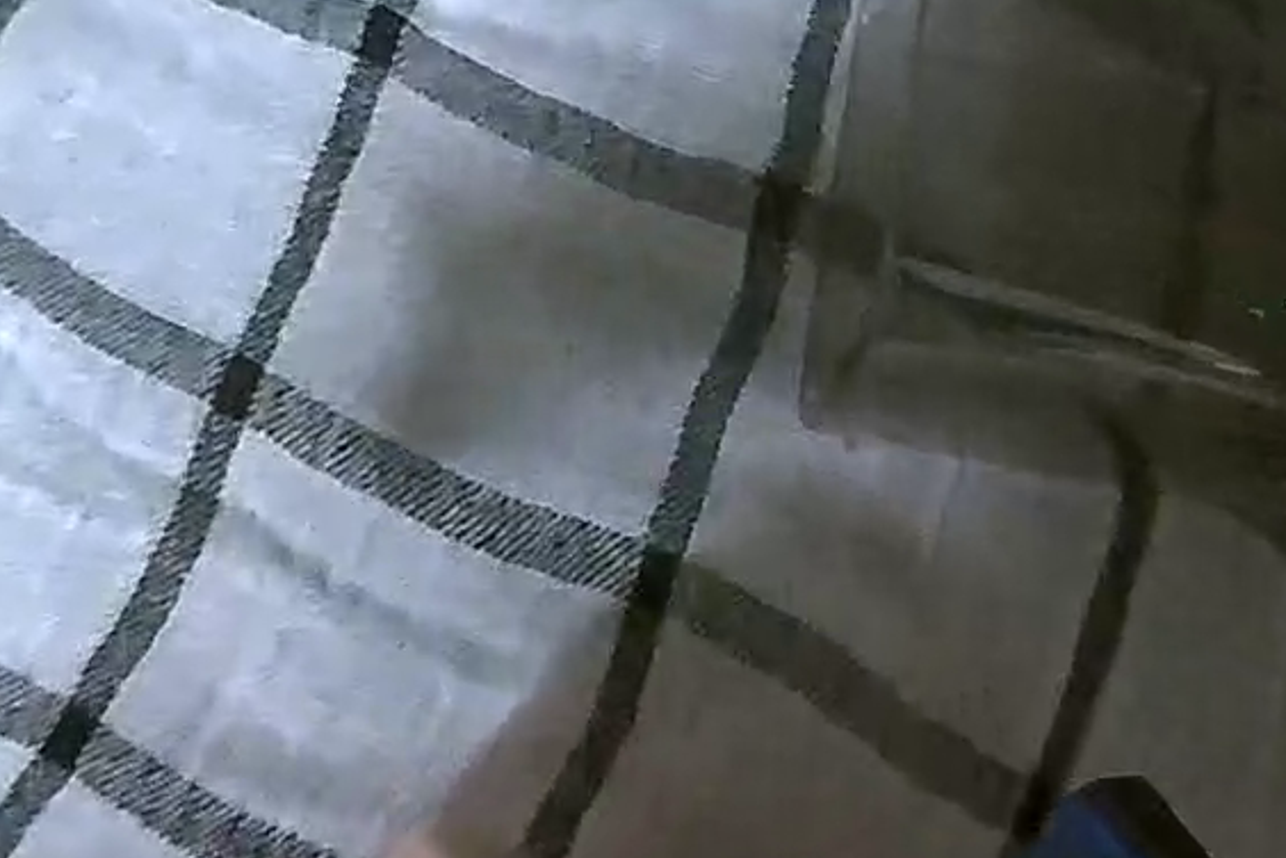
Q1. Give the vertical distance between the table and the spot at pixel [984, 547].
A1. It's 0.0 centimetres up.

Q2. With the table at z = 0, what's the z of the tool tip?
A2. I'd estimate 4.3 centimetres.

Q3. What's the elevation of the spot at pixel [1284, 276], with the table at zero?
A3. It's 4.6 centimetres up.

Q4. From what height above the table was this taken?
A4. The camera is at 17.7 centimetres.

